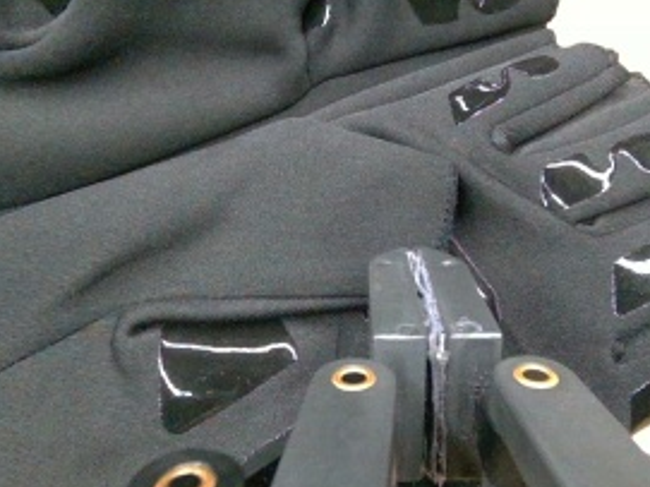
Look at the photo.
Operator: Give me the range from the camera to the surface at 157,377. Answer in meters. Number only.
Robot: 0.130
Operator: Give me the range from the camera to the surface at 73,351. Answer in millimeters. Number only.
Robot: 141
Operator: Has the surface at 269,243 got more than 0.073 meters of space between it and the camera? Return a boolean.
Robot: True
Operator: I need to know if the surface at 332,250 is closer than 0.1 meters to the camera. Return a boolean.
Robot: False
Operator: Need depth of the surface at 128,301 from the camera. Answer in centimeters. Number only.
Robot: 14.6
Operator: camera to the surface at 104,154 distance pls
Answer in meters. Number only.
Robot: 0.187
